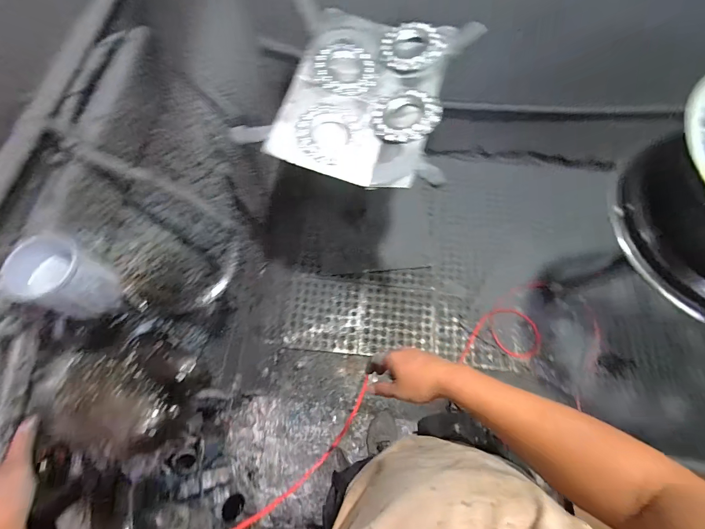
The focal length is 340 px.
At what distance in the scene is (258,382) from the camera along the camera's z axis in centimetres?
133.2

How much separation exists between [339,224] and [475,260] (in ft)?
2.03

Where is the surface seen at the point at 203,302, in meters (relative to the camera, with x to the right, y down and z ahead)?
(-0.333, 0.085, 0.760)

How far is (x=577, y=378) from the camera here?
1.35 meters

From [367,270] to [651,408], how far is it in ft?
3.79

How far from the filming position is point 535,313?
145.1 cm

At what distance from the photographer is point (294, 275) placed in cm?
146.9

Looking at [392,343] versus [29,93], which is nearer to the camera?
[29,93]

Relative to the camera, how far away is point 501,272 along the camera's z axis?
153.7cm

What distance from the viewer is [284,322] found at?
1.41 m

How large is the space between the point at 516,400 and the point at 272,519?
113.4 cm

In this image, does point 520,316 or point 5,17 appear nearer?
point 5,17

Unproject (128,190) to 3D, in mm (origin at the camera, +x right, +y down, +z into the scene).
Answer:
(-408, -135, 619)

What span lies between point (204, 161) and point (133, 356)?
1.805 ft

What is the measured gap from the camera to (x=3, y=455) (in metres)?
0.41

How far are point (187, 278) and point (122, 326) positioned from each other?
0.24 meters

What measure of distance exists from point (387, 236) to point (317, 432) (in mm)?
882

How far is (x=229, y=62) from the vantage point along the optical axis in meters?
1.02

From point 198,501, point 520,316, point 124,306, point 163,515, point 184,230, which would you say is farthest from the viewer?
point 520,316

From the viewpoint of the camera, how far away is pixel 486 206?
1.51 m

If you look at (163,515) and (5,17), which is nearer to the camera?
(5,17)

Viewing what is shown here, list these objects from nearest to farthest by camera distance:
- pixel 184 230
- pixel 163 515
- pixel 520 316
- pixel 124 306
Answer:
pixel 124 306 < pixel 184 230 < pixel 163 515 < pixel 520 316

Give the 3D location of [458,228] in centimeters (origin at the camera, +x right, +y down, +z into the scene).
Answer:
(48.6, -16.7, 155.6)
